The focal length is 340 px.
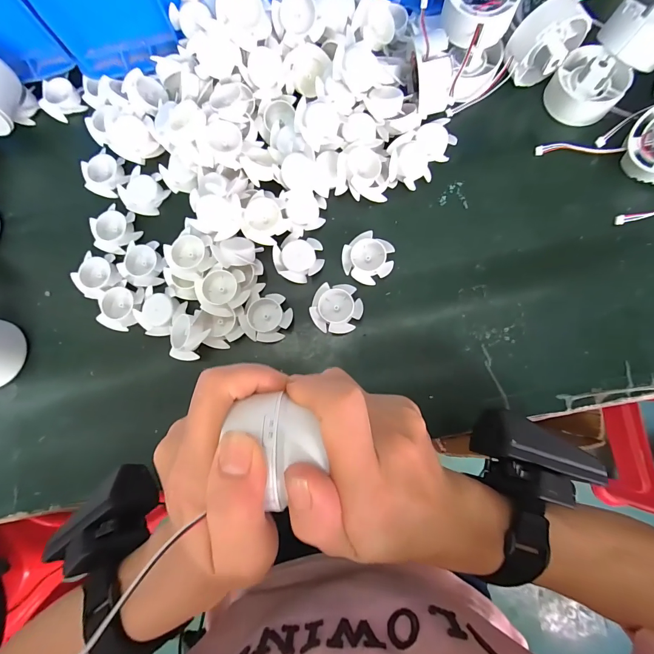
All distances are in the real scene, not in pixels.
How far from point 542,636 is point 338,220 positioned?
118.0 centimetres

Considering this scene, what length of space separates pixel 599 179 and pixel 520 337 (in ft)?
0.496

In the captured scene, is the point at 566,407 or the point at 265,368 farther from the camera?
the point at 566,407

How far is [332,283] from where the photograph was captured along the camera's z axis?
0.283 m

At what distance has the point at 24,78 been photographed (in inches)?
12.22

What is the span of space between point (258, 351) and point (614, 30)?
0.377 meters

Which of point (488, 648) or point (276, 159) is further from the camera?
point (276, 159)

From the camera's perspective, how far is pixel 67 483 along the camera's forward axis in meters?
0.269

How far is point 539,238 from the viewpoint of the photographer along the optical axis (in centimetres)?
27.2

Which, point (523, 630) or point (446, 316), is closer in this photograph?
point (446, 316)

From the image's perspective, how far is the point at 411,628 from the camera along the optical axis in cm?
21.8

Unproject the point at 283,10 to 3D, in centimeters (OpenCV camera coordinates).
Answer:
(-3.3, -24.4, 26.1)

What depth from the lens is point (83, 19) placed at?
0.269 meters

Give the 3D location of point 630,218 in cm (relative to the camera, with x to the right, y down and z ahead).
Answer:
(23.3, -8.4, 25.9)

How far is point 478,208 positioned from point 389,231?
2.99 inches

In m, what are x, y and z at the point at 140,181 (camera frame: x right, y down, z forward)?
(-0.164, -0.128, 0.297)

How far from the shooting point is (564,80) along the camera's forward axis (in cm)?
27.7

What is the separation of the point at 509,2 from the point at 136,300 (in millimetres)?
366

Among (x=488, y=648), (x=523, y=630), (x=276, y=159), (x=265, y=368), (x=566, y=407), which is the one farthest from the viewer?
(x=523, y=630)

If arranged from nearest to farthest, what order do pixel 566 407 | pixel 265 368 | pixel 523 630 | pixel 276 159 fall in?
1. pixel 265 368
2. pixel 566 407
3. pixel 276 159
4. pixel 523 630

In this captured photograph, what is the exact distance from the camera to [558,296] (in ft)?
0.859

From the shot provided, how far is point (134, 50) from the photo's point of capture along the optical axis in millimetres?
292

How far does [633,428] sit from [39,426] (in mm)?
1082
